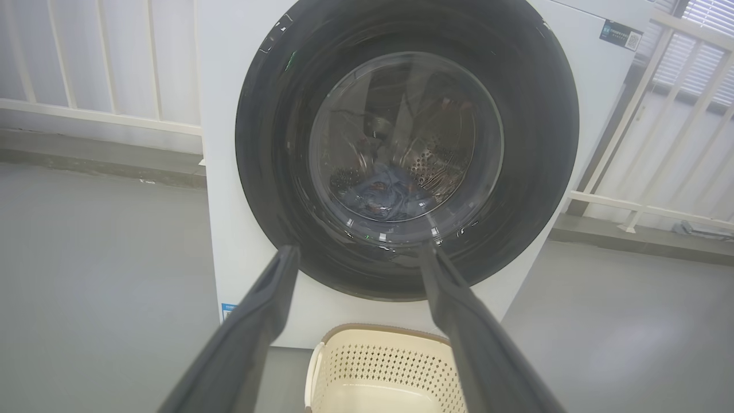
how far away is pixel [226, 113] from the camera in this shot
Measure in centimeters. 38.3 centimeters
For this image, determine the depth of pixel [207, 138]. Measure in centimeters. 39.8 centimeters
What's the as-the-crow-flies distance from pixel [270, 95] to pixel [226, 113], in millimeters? 83 millimeters
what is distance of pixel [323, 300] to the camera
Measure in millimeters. 545 millimeters
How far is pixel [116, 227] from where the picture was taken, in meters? 0.894 meters
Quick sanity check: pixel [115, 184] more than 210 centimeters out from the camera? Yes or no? no
